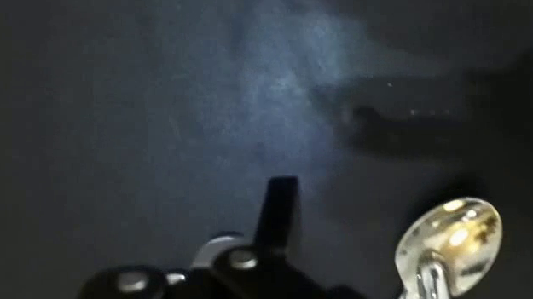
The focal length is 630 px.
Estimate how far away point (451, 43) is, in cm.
27.3
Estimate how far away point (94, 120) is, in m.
0.287
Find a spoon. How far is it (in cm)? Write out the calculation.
Position in the image: (449, 245)
Edges: (400, 238), (477, 281)
Span in pixels = √((477 − 400)² + (281 − 238)²) = 88 px
Actual span ≈ 4.1 cm
Depth = focal length × actual span / span in pixels = 630 × 4.1 / 88 = 29.4 cm
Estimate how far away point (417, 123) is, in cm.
28.0
